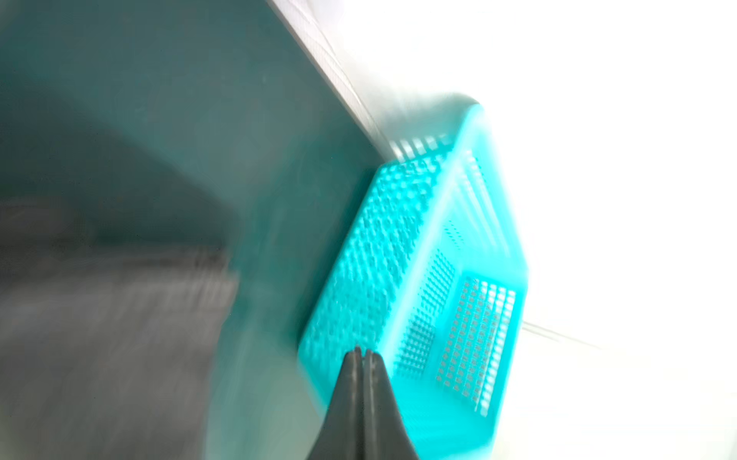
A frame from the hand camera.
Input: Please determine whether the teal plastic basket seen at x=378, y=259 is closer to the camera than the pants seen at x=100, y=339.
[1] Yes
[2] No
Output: [2] No
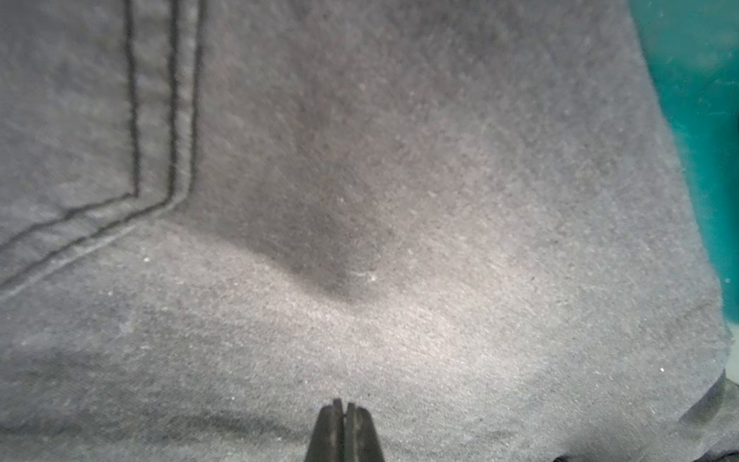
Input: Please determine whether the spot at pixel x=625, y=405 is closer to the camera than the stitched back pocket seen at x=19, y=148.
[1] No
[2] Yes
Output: [1] No
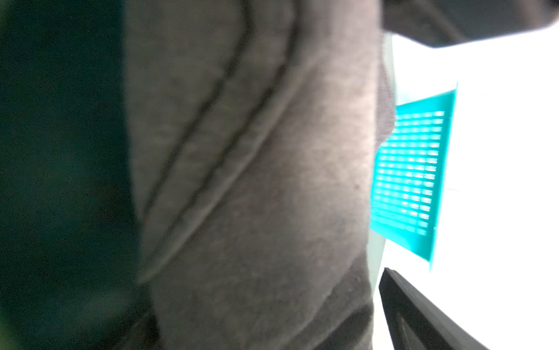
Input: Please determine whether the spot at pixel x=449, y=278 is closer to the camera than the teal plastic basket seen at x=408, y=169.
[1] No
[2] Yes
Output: [1] No
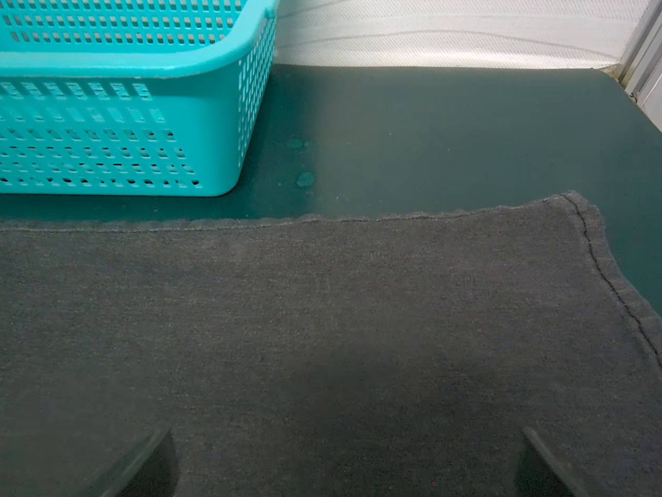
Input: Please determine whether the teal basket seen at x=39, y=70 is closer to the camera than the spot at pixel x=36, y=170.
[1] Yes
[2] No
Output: [1] Yes
